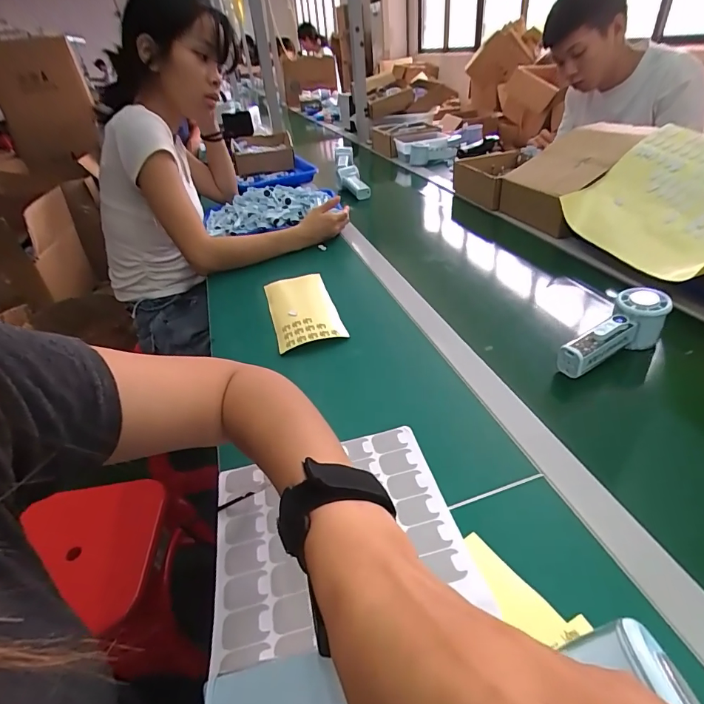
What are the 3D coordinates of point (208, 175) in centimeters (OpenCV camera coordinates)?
(-38.3, -46.9, 109.8)

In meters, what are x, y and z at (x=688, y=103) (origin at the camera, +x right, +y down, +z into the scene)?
(0.905, -0.668, 1.109)

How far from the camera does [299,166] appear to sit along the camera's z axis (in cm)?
131.5

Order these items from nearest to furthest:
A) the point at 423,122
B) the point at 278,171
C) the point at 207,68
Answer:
the point at 207,68 → the point at 278,171 → the point at 423,122

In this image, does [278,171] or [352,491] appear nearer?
[352,491]

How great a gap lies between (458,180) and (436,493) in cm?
90.5

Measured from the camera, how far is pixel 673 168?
0.666 m

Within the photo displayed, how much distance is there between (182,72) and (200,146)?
3.860ft

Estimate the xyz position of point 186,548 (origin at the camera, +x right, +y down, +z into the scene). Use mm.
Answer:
(-408, 485, 1020)

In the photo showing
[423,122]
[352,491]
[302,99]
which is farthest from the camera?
[302,99]

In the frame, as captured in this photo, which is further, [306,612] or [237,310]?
[237,310]

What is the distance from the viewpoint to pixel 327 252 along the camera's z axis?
846 mm

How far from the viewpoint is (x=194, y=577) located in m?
1.003

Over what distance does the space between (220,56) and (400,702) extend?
1.017m

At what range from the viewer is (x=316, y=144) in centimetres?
252.1

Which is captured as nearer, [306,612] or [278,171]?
[306,612]

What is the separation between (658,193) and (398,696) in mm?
811

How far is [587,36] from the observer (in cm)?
119.6

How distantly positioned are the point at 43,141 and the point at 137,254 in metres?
0.247

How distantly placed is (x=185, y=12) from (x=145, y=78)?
0.158 meters

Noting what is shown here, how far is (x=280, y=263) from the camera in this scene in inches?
32.78

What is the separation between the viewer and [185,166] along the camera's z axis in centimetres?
95.4

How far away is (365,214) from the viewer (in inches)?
46.44
